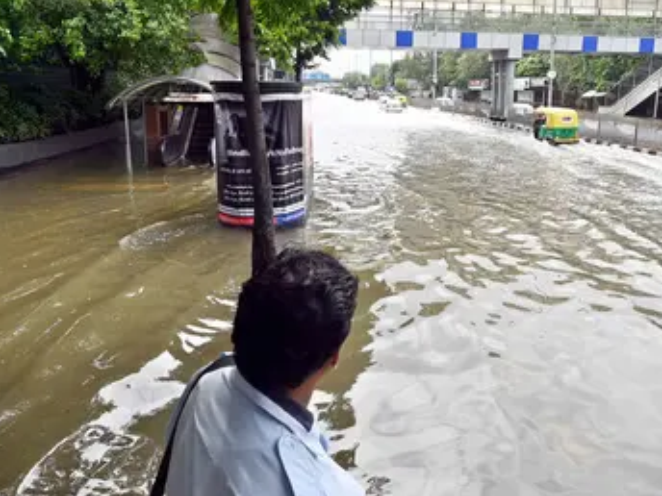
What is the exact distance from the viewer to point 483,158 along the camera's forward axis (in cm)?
2202

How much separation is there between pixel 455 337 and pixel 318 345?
16.8ft

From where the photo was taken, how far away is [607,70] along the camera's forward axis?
5410cm

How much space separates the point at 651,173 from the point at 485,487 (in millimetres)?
16775

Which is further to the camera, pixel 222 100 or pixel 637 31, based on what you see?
pixel 637 31

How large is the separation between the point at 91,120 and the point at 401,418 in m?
21.5

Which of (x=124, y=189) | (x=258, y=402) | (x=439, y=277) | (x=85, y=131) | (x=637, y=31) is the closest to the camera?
(x=258, y=402)

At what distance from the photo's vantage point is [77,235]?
1051cm

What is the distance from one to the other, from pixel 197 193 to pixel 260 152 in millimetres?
9367

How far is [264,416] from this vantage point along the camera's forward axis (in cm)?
145

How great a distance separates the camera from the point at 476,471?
14.0ft

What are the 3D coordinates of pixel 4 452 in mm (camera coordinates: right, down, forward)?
(-2016, 1271, 4434)

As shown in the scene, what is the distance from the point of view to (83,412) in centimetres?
497

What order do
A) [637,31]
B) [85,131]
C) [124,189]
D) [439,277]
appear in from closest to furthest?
[439,277] < [124,189] < [85,131] < [637,31]

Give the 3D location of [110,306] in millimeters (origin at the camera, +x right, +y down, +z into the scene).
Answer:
(-2232, 599, 7250)

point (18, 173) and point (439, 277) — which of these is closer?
point (439, 277)

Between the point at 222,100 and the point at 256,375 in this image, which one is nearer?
the point at 256,375

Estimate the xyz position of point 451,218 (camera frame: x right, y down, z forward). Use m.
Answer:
(2.10, -0.52, 12.15)

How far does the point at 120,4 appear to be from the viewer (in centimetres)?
1776

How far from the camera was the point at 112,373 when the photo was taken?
5.59m

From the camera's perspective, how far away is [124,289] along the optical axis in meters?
7.85

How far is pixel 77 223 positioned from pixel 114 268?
3017 mm

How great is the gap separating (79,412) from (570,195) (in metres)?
12.2
